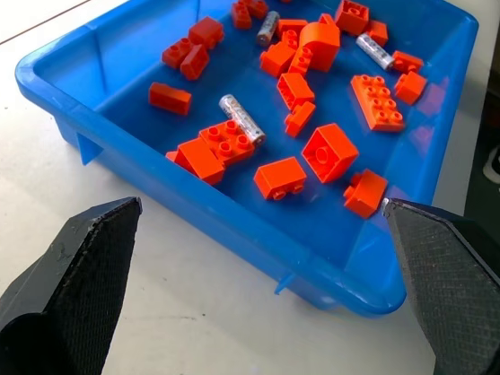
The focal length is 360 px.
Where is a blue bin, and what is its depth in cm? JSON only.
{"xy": [92, 77], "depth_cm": 23.4}
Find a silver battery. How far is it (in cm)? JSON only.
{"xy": [377, 53], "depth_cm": 35.5}
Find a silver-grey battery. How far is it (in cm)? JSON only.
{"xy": [229, 104], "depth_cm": 26.5}
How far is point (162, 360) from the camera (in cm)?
17.9
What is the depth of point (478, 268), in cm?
6.3
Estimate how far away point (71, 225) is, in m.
0.075
